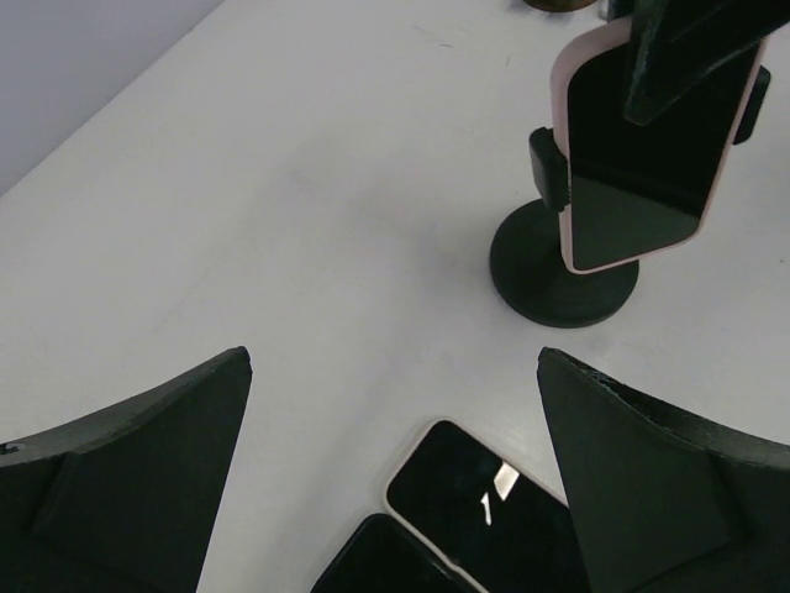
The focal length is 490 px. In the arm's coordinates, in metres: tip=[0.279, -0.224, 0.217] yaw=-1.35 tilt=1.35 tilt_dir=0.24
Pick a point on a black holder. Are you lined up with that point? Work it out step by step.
Black holder: pixel (533, 281)
Going straight down, the gripper lands at: (428, 460)
Error right in the image ≈ 0.084 m
Error up in the image ≈ 0.126 m
Image right, in the arm's axes = (cos(yaw), sin(yaw)) = (cos(-1.35), sin(-1.35)) = (0.219, -0.976)
Image up, in the arm's axes = (-sin(yaw), cos(yaw)) = (0.976, 0.219)
Move = error right × image right + error up × image up = 0.084 × (0.219, -0.976) + 0.126 × (0.976, 0.219) = (0.141, -0.054) m
Goal = tip + move = (0.279, -0.224) + (0.141, -0.054) = (0.420, -0.278) m
Length of the move = √(0.141² + (-0.054)²) = 0.151 m
Lined up (within 0.02 m)? 0.151 ≥ 0.02, so no
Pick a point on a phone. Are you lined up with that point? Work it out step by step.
Phone: pixel (643, 182)
Going straight down, the gripper lands at: (428, 460)
Error right in the image ≈ 0.112 m
Error up in the image ≈ 0.099 m
Image right, in the arm's axes = (cos(yaw), sin(yaw)) = (cos(-1.35), sin(-1.35)) = (0.219, -0.976)
Image up, in the arm's axes = (-sin(yaw), cos(yaw)) = (0.976, 0.219)
Move = error right × image right + error up × image up = 0.112 × (0.219, -0.976) + 0.099 × (0.976, 0.219) = (0.121, -0.088) m
Goal = tip + move = (0.279, -0.224) + (0.121, -0.088) = (0.400, -0.312) m
Length of the move = √(0.121² + (-0.088)²) = 0.150 m
Lined up (within 0.02 m)? 0.150 ≥ 0.02, so no
